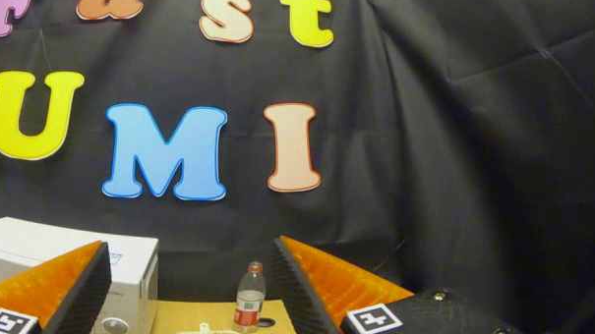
Any idea how far the point at (299,109) is from the point at (287,318) (cm)? -> 67.6 centimetres
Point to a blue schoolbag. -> I can't find the blue schoolbag in this picture.
At which pixel can you see a bottle, and how far away, in cm? -> (250,298), 63.6 centimetres
What's the spatial distance between the point at (449,121) and the point at (125,327) (cm)? -> 90.4 centimetres
